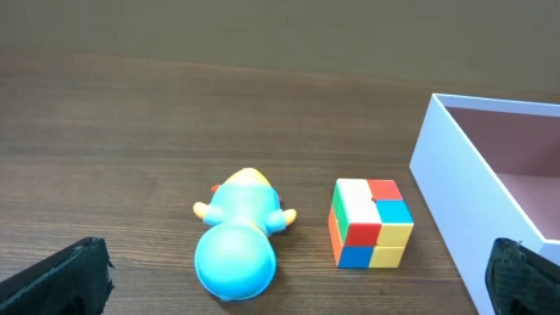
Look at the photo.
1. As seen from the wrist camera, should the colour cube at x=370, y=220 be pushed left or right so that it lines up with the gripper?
Left
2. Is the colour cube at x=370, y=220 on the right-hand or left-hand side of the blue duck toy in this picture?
Right
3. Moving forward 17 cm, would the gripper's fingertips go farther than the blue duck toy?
Yes
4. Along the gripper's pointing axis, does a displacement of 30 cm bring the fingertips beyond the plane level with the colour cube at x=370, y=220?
Yes
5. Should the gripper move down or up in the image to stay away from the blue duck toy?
Up
